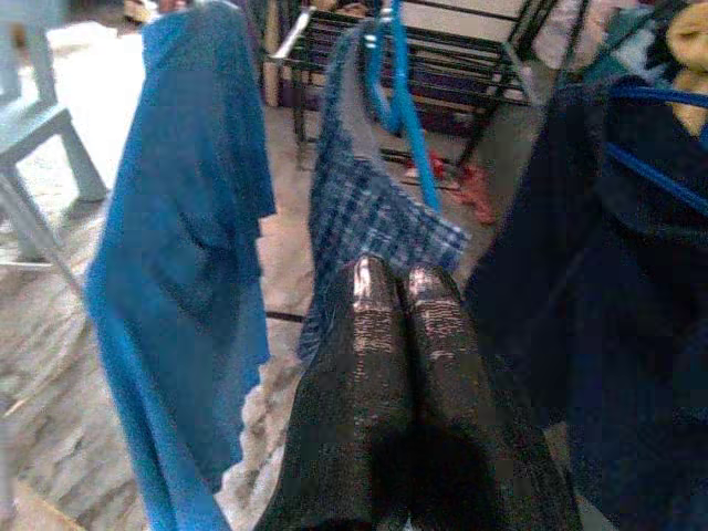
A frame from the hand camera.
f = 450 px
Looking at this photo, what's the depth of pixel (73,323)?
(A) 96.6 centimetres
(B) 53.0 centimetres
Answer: (A) 96.6 centimetres
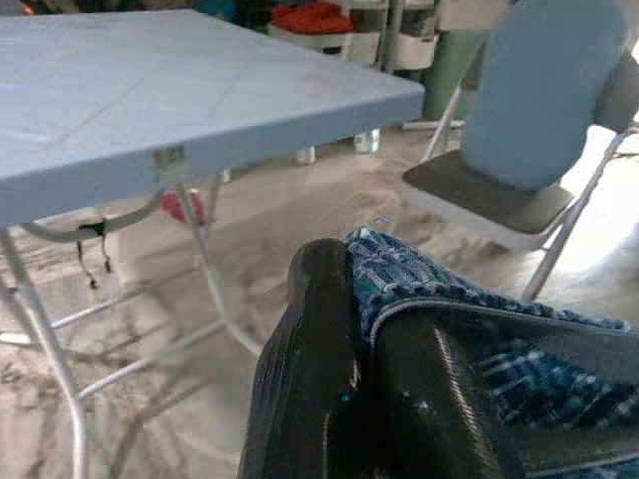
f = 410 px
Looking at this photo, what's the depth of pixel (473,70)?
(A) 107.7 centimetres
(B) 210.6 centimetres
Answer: (A) 107.7 centimetres
